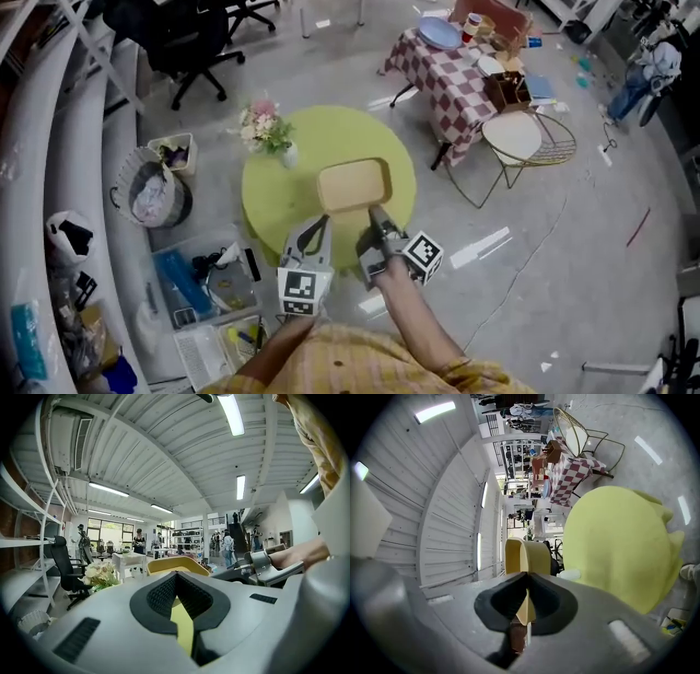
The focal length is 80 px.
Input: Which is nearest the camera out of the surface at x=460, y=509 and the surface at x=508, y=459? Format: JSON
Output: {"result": "surface at x=460, y=509"}
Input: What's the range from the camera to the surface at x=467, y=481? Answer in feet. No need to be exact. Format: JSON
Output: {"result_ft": 8}
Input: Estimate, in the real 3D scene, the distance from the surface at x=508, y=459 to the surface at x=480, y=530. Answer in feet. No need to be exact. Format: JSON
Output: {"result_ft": 11}
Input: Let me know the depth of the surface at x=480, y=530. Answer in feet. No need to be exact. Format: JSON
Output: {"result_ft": 10}
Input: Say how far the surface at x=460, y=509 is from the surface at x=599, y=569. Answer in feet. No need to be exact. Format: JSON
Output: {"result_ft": 11}
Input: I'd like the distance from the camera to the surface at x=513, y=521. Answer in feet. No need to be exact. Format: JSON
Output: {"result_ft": 17}
